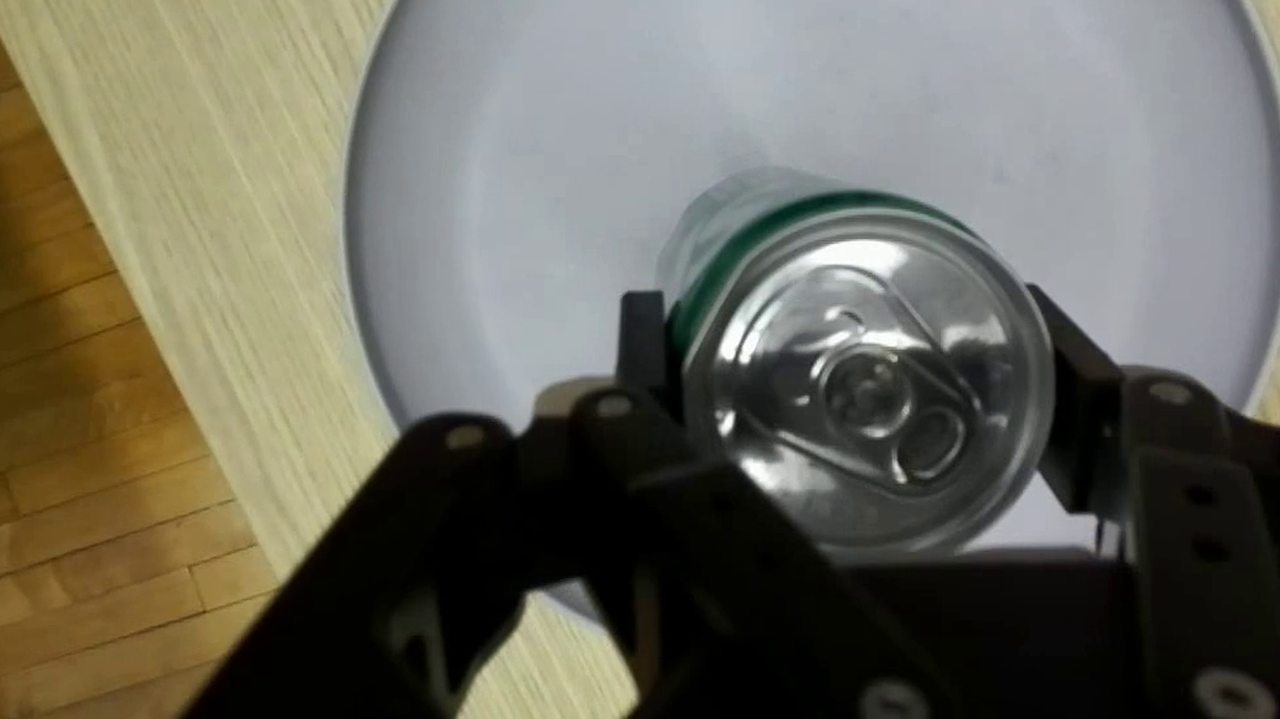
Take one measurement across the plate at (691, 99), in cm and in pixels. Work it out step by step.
Physical size ≈ 25.5 cm
Opposite edges: (360, 107), (1271, 86)
Size in pixels = √((1271 - 360)² + (107 - 86)²) = 911 px
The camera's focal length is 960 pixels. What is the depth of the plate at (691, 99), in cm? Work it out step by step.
Depth = focal length × physical size / size in pixels = 960 × 25.5 / 911 = 26.9 cm
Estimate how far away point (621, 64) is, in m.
0.28
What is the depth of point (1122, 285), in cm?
27.3
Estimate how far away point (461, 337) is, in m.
0.30
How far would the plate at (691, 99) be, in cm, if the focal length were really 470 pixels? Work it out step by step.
Depth = focal length × physical size / size in pixels = 470 × 25.5 / 911 = 13.2 cm
